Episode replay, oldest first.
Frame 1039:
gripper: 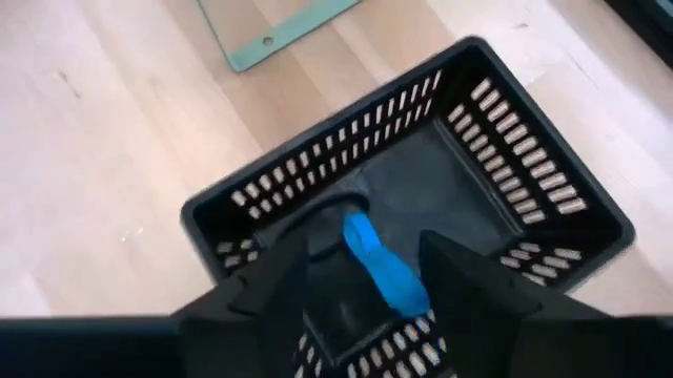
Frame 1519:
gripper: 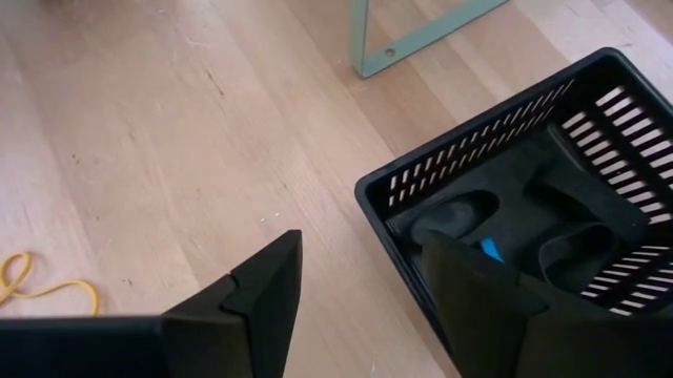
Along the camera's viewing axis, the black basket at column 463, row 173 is 20.9 cm out.
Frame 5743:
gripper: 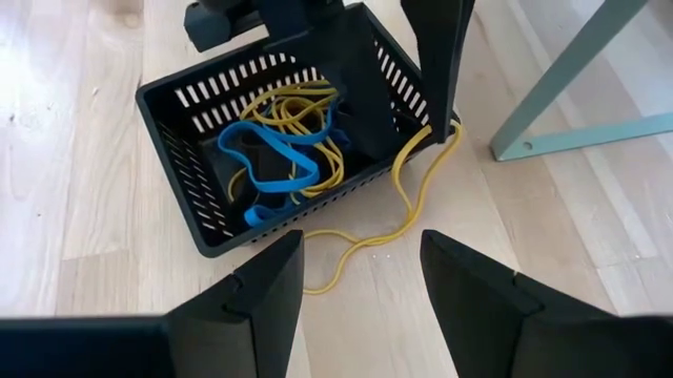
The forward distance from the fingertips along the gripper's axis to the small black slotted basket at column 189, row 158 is 11.1 cm.
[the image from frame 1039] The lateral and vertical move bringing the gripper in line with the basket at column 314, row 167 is 2.1 cm to the left and 0.5 cm up.
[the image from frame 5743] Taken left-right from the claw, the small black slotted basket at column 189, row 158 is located 10.2 cm to the left.
